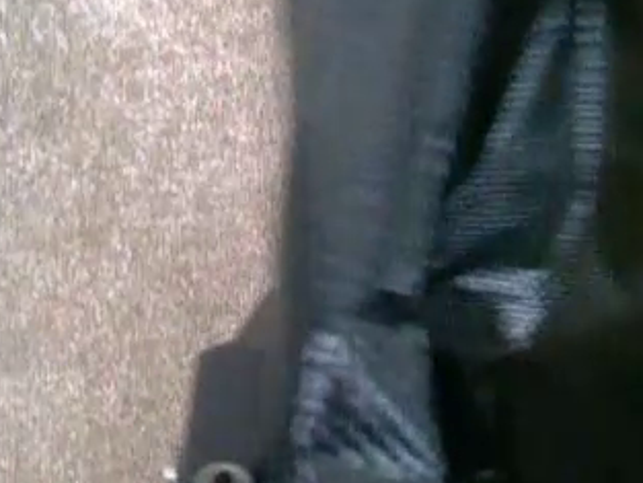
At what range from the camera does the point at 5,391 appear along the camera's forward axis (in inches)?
11.94

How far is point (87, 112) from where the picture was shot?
0.36m

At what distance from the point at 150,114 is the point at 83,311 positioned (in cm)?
9.4

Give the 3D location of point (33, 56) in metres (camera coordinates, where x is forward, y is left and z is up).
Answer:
(0.367, 0.160, 0.077)

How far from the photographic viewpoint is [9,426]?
0.30 metres

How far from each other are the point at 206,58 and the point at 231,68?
15mm

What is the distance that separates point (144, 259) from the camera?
13.33 inches

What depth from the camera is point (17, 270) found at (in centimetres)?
32.5

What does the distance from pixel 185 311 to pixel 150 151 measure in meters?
0.07

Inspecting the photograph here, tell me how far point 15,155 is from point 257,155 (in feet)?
0.42

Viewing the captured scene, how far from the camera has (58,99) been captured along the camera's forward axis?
0.36 metres

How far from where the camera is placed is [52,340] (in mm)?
315

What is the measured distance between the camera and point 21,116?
0.35 metres

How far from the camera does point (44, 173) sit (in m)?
0.35

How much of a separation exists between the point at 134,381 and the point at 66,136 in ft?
0.37

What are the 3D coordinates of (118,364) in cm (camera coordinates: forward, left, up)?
(31.6, 10.0, -4.5)

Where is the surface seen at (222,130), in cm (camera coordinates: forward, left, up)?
(37.2, 5.5, 4.5)
